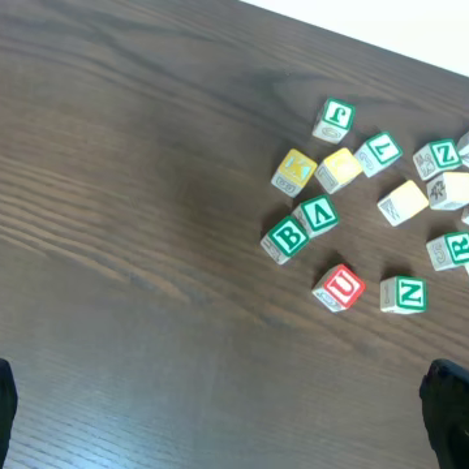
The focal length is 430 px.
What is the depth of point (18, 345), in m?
0.364
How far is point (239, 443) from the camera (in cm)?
36.2
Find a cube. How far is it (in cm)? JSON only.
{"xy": [338, 291], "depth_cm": 37.7}
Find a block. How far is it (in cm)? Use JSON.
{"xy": [404, 202], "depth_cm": 40.9}
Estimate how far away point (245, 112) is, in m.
0.451
